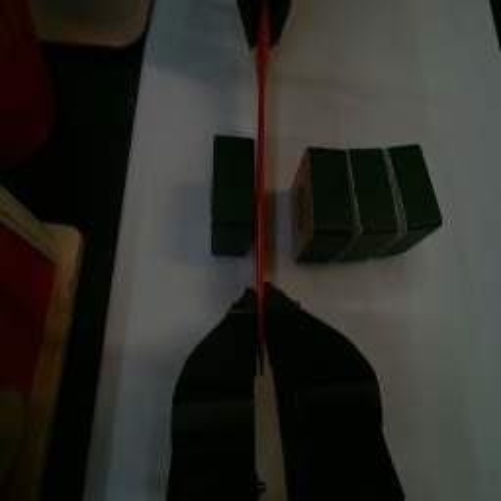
Which direction, right or left, gets the roll over to the sushi slice? Return JSON.
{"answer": "left"}
is the sushi slice too wide for a gripper opening of 3 cm? Return JSON.
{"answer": false}
